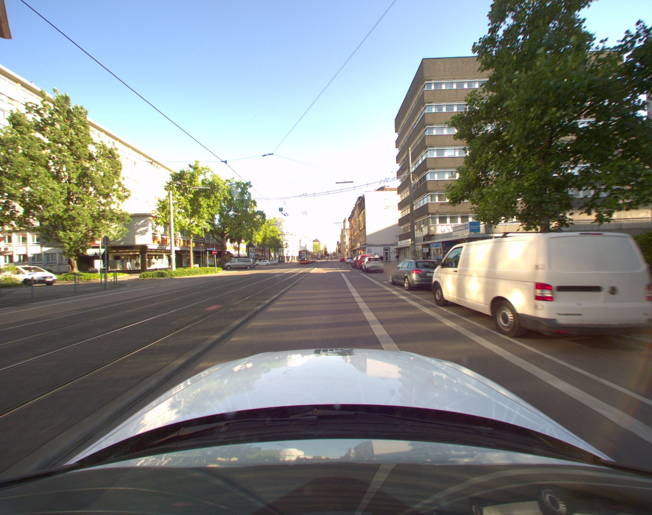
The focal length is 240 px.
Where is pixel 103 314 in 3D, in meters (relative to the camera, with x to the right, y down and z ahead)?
(-6.32, 1.61, 6.80)

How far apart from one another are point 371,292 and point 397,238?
149 ft

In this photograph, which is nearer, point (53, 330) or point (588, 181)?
point (53, 330)

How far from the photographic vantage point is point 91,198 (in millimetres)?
27254

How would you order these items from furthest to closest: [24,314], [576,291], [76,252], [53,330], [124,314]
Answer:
[76,252], [24,314], [124,314], [53,330], [576,291]

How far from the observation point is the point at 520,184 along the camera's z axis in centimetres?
927

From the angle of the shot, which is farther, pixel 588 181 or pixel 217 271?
pixel 217 271

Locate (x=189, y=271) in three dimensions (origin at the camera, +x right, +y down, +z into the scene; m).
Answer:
(-16.70, 1.85, 28.93)

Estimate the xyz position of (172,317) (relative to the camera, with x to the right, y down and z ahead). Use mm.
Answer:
(-4011, 1538, 6181)

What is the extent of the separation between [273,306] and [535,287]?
640 cm

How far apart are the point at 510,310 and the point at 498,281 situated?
1.93ft

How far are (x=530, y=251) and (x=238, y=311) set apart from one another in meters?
6.59

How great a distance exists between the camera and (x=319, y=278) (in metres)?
18.2

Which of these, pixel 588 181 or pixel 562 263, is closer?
pixel 562 263

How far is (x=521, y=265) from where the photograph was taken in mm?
4318

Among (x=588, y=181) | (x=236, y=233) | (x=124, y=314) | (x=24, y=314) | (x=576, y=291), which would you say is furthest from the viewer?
(x=236, y=233)

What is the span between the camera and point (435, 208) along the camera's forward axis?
107ft

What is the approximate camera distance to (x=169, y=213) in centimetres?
3072

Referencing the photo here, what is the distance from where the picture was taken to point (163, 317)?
6.26m

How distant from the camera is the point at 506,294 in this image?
459cm

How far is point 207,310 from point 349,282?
375 inches

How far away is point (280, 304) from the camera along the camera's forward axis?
8.17m

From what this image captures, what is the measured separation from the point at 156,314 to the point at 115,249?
37.3 meters
